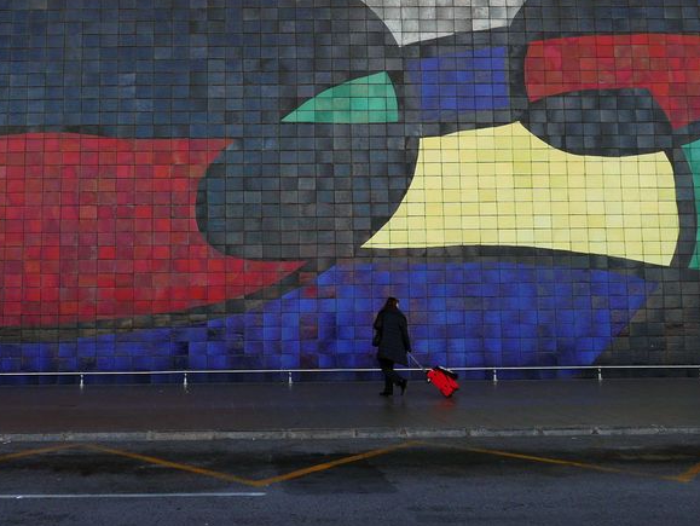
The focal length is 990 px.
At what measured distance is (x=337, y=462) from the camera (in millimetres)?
10193

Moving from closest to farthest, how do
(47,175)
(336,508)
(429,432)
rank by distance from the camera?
(336,508)
(429,432)
(47,175)

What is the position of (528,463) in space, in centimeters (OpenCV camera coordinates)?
(175, 197, 1019)

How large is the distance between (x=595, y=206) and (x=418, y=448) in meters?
7.79

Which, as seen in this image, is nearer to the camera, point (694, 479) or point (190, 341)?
point (694, 479)

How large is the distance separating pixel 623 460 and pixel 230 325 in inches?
305

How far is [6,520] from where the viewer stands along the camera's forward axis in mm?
7547

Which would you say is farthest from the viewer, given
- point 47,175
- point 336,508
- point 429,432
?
point 47,175

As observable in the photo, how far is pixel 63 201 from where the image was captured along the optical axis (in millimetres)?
16367

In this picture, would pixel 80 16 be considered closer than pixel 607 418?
No

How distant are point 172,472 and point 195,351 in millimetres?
6948

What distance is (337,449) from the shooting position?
434 inches

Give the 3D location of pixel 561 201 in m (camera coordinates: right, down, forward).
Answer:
(3.62, -1.08, 17.36)

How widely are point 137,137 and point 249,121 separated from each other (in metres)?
1.96

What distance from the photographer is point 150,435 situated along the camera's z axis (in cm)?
1146

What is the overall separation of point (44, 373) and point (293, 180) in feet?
17.3

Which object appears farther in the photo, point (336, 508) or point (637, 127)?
point (637, 127)

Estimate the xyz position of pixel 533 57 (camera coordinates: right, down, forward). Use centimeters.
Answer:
(320, -360, 1740)

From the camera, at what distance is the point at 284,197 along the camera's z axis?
661 inches

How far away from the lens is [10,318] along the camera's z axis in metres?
16.2

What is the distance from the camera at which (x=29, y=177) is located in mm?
16337

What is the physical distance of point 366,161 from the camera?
16994mm

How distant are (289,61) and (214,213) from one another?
2.99 meters
